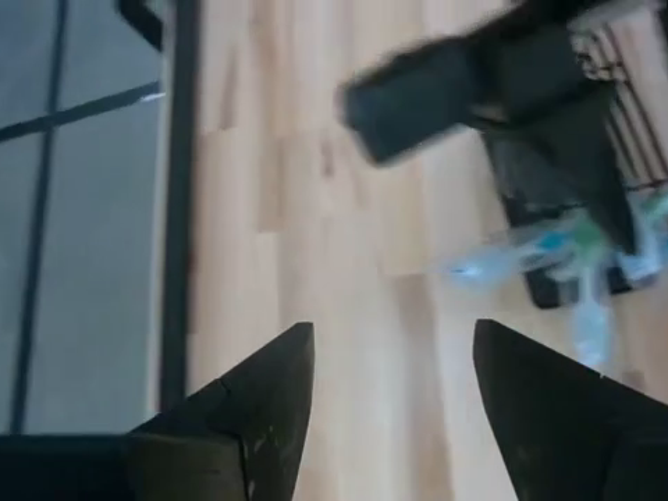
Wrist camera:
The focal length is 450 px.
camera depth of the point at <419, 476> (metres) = 0.321
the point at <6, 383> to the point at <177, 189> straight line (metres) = 1.766
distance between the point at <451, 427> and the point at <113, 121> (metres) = 1.914
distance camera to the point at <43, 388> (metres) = 1.663
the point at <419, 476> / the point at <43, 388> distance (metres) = 1.773
